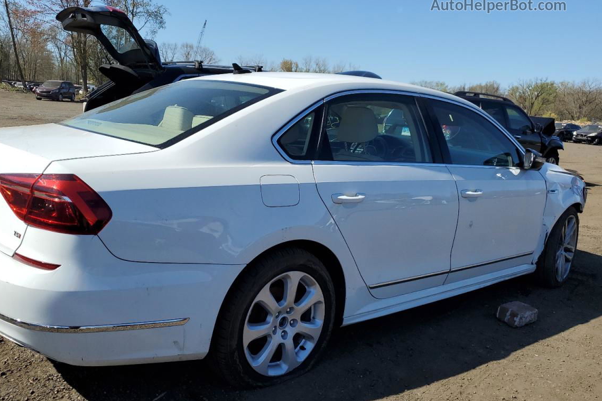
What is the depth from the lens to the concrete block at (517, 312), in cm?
389.6
